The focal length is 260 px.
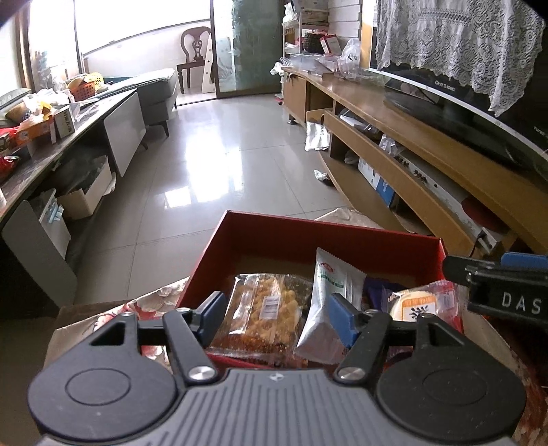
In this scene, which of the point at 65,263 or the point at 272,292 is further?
the point at 65,263

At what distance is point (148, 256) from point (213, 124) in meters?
1.208

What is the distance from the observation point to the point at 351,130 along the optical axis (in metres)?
0.644

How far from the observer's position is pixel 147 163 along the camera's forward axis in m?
1.195

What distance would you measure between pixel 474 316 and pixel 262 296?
0.949 feet

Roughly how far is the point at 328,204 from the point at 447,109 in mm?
538

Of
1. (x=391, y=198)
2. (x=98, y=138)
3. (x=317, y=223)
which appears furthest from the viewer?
(x=98, y=138)

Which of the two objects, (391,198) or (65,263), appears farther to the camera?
(391,198)

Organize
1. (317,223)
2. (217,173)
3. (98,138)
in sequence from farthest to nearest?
(217,173) → (98,138) → (317,223)

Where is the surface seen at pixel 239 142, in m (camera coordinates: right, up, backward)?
(-0.203, 0.535, -1.341)

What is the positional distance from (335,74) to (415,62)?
0.483m

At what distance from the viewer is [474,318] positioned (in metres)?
0.256

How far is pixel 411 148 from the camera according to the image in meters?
0.403

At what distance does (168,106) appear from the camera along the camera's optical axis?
4.496ft

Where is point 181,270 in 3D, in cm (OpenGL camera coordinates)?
(-26.7, -9.1, -68.4)

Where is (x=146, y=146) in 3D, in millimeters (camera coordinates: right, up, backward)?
(-784, 556, -1332)

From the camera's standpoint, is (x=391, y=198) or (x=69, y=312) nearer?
(x=69, y=312)

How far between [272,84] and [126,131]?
1857 mm

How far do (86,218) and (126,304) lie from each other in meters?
0.574

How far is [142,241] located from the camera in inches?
30.32

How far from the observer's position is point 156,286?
64.2 cm

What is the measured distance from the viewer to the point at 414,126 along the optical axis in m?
0.477

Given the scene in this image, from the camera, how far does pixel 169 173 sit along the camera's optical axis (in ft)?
3.598
